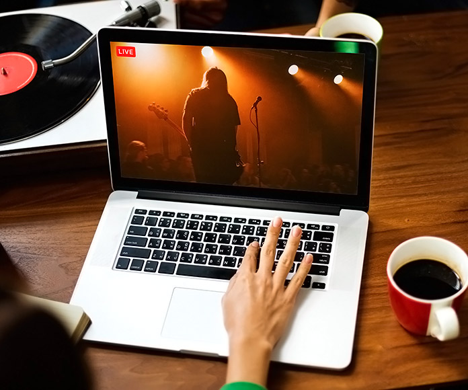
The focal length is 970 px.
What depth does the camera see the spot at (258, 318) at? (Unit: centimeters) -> Close to 113.9cm.
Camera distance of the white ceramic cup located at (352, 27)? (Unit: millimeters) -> Roughly 1361mm from the viewpoint.
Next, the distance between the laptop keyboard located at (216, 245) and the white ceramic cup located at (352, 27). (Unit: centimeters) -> Estimated: 37.7cm.
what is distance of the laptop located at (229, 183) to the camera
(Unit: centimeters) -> It's roughly 127.6cm from the lens.
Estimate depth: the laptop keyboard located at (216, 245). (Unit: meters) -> Estimated at 1.234m.
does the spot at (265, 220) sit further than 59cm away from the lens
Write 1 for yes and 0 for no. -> 1
